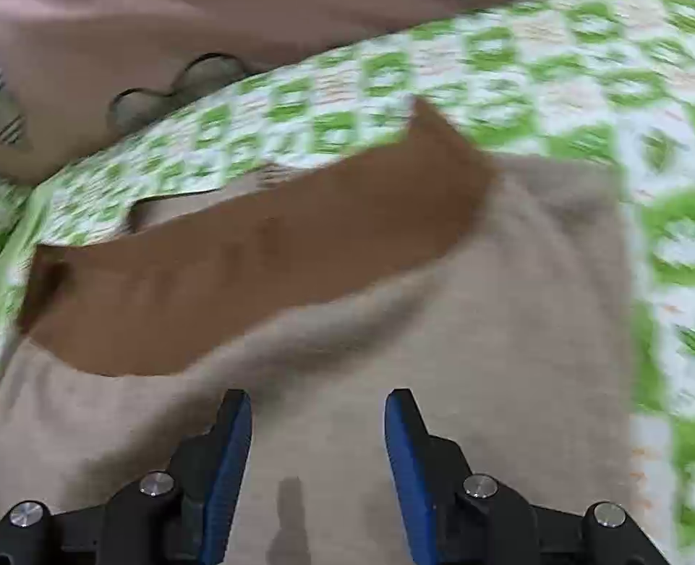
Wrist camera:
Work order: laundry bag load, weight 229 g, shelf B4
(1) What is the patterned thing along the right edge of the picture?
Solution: It is a piece of fabric, like a bed sheet, with a green and white pattern.
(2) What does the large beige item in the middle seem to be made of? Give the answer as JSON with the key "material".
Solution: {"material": "soft fabric"}
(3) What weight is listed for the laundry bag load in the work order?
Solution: The listed weight is 229 g.
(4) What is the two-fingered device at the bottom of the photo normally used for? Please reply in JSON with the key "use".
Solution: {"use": "gripping and picking up objects"}
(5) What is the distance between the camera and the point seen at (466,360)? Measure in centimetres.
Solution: About 16.3 cm from the camera.
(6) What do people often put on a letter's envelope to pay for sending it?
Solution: A postage stamp
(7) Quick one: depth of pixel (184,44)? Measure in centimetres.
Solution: Its depth is about 35.9 cm.
